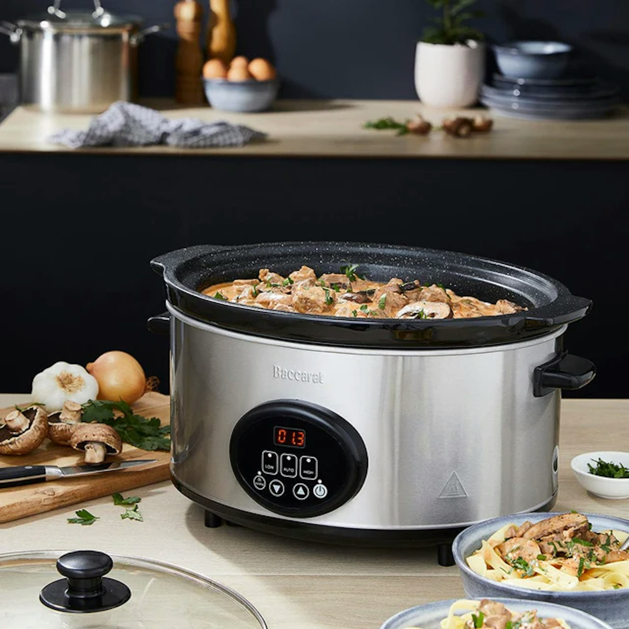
Say how far the checkered tea towel @ (154,129) is from the bowl of brown eggs @ (240,84).
1.1 feet.
So how far is the dark serving bowl @ (532,59) from the pot lid @ (80,20)?
2.7 feet.
What's the camera's distance to the pot lid @ (80,20)?
11.2 feet.
Is the slow cooker or the dark serving bowl @ (532,59) the nearer one?
The slow cooker.
Give me the range from the camera to the bowl of brown eggs @ (240,84).
11.2 feet.
What is the depth value of the checkered tea towel?
10.3 feet.
Could you estimate how far the spot at pixel (49,62) is from the camera?
10.9 feet.
What's the camera depth reading for the spot at pixel (166,9)?
11.8 feet.
